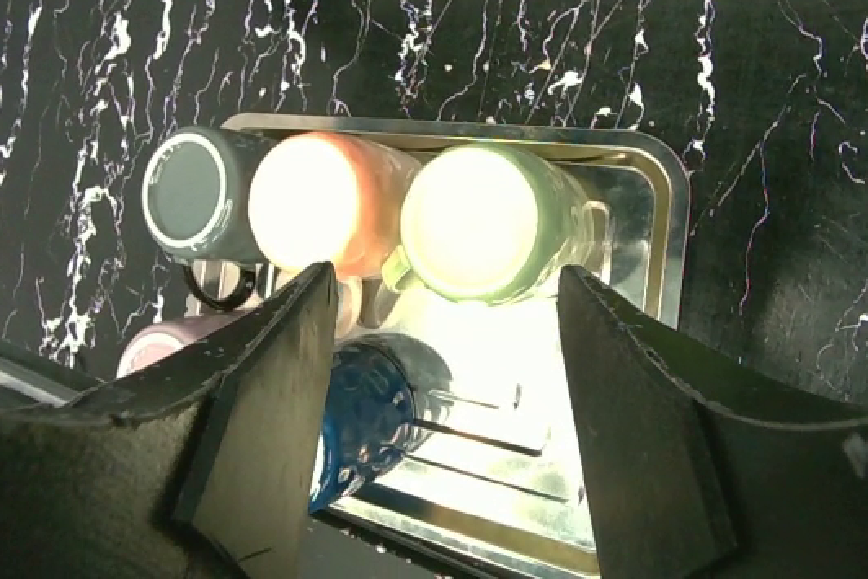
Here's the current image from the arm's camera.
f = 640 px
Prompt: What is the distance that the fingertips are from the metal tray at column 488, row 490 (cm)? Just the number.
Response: 28.6

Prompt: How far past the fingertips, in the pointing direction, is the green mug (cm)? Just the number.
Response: 10.5

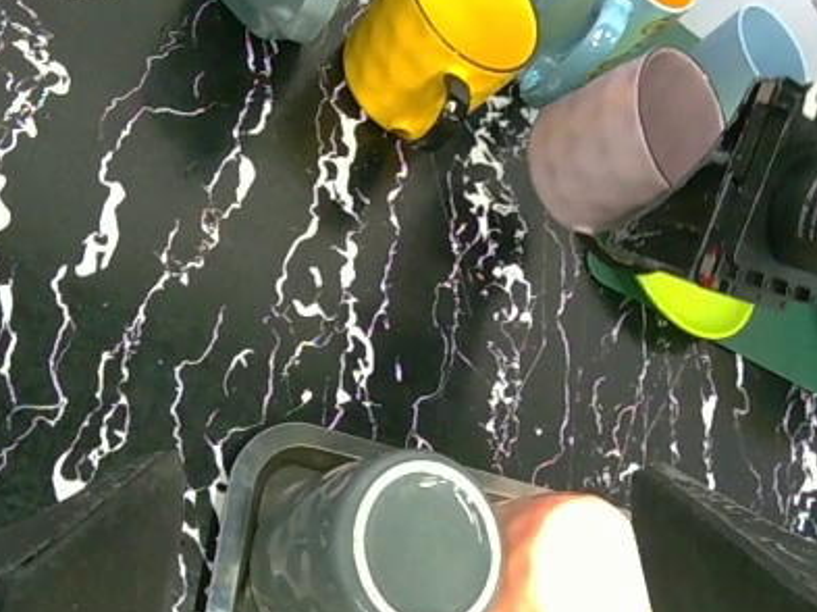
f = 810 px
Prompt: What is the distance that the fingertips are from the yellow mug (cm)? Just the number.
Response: 37.1

